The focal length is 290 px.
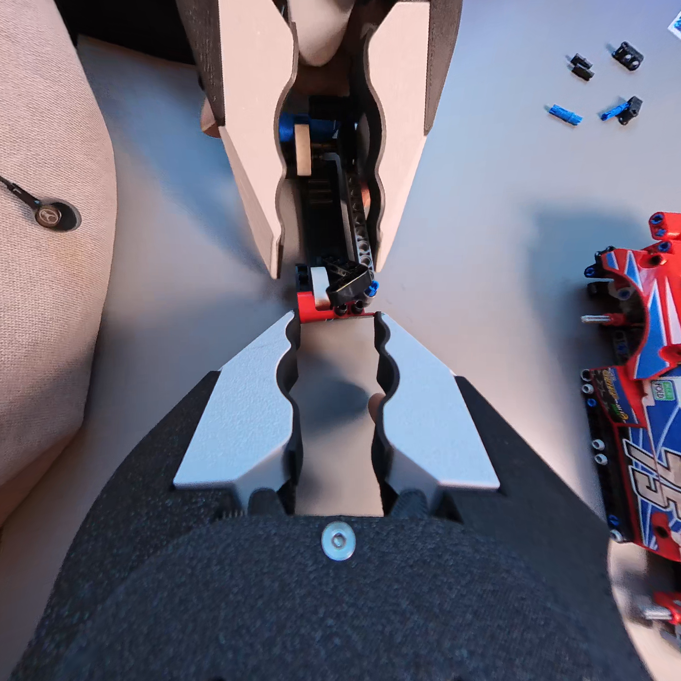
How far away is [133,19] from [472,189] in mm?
227

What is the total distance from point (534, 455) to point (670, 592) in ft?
0.663

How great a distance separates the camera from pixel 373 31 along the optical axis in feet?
0.349

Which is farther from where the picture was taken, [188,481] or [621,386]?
[621,386]

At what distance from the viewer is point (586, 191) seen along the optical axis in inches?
8.19

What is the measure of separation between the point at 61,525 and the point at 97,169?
0.539ft

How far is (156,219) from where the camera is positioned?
15.9 cm

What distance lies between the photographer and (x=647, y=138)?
0.227 m

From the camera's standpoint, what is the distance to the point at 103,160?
139 mm

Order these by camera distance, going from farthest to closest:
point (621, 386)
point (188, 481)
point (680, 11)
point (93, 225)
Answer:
point (680, 11), point (621, 386), point (93, 225), point (188, 481)

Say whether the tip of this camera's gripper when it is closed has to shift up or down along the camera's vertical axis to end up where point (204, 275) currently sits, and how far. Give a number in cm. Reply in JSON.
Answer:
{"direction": "up", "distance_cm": 2.1}

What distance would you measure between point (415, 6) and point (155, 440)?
16.8 cm

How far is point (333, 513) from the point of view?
0.144m

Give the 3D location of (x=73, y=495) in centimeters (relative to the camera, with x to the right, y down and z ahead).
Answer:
(-12.1, 7.0, 13.0)

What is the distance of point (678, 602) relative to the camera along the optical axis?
0.147m

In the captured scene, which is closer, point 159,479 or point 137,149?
point 159,479

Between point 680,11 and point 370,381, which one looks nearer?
point 370,381

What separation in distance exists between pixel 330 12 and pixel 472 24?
0.190 m

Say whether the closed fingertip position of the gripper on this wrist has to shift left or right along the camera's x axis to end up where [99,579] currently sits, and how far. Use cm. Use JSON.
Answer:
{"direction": "left", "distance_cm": 4.1}

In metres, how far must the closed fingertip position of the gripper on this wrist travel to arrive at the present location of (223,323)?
0.063

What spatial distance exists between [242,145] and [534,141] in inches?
8.55

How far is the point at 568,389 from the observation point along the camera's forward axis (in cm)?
17.6

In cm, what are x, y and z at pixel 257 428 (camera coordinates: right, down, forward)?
(-2.2, 2.3, 7.4)

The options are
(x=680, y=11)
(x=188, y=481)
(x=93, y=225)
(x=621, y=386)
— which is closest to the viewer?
(x=188, y=481)

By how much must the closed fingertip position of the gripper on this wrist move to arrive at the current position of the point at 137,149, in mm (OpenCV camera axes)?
(-117, -96, 12)

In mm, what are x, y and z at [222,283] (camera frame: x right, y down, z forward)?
(-65, -32, 158)

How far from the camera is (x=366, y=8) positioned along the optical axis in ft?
0.371
